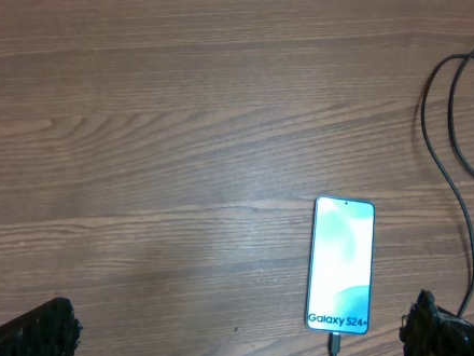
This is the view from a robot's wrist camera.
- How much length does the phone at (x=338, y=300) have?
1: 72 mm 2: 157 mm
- 2
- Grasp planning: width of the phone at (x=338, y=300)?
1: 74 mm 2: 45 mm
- 1
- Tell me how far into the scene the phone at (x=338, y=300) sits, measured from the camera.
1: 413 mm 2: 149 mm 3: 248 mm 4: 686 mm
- 1
